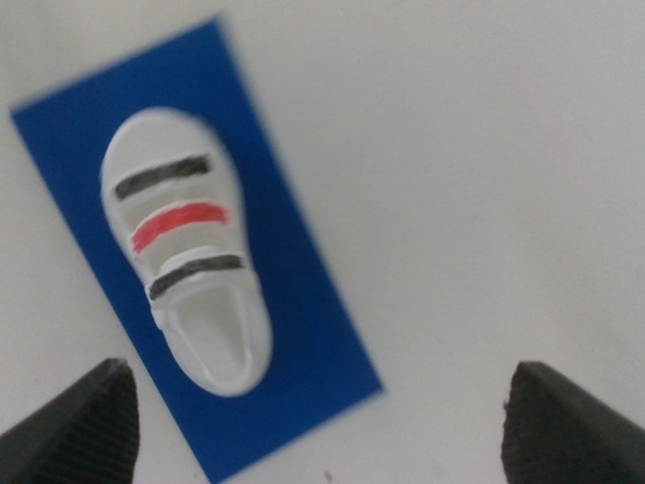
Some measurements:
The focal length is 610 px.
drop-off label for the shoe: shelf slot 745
the depth at point (191, 32)?
Answer:
Estimated at 0.254 m.
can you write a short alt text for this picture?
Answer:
a small white shoe with black and red stripes lies on a blue rectangle on a pale surface, with two dark gripper fingers at the bottom.
Could you estimate how far point (55, 241) is from the camera?
Answer:
The camera is 0.252 m from point (55, 241).
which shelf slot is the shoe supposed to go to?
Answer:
slot 745
Find the depth of the mat at (290, 303).
Answer:
Roughly 0.278 m from the viewpoint.
Nearer to camera: point (183, 229), or point (262, 235)?
Answer:
Point (183, 229) is in front.
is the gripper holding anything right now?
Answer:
no, the gripper's dark fingers are open and not holding anything.
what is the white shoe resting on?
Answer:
it's lying on a blue rectangle.
